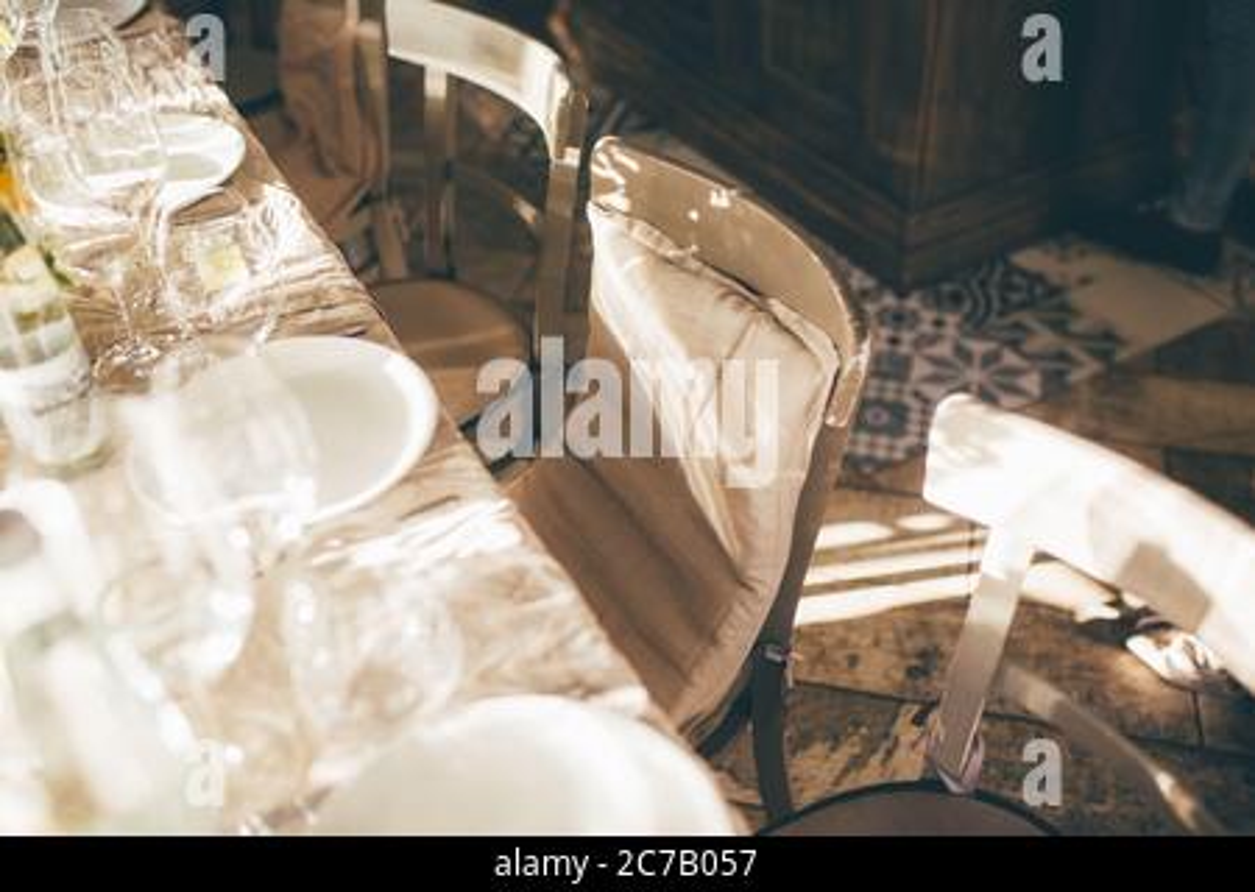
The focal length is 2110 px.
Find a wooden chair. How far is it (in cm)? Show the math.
Pixel: (679, 497)
Endpoints: (701, 174), (773, 809)
Span in the image = √((773 - 701)² + (809 - 174)²) = 639 px
Physical span ≈ 54.3 cm
Depth = focal length · physical span / span in the image = 2110 · 54.3 / 639 = 179.3 cm
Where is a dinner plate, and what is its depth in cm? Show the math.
Pixel: (528, 776)
Endpoints: (327, 798), (706, 776)
Span in the image = √((706 - 327)² + (798 - 776)²) = 380 px
Physical span ≈ 25.0 cm
Depth = focal length · physical span / span in the image = 2110 · 25.0 / 380 = 138.8 cm
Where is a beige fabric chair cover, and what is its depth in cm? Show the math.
Pixel: (684, 503)
Endpoints: (679, 720), (690, 257)
Span in the image = √((690 - 679)² + (720 - 257)²) = 463 px
Physical span ≈ 39.3 cm
Depth = focal length · physical span / span in the image = 2110 · 39.3 / 463 = 179.1 cm
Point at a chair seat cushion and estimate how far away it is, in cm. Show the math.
Pixel: (453, 338)
Endpoints: (394, 282), (497, 394)
Span in the image = √((497 - 394)² + (394 - 282)²) = 152 px
Physical span ≈ 16.2 cm
Depth = focal length · physical span / span in the image = 2110 · 16.2 / 152 = 224.9 cm
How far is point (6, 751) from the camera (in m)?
1.425
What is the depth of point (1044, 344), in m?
2.837
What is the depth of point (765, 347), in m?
1.640
